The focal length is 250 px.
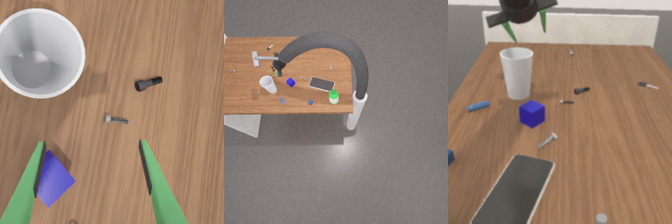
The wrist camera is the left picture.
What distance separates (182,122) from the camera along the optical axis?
0.382m

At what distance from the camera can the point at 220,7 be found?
405mm

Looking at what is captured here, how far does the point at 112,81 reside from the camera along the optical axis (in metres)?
0.338

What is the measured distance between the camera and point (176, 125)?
0.378 metres

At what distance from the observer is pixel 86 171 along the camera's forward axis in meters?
0.329

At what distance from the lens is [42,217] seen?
31.1 cm

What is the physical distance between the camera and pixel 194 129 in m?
0.390
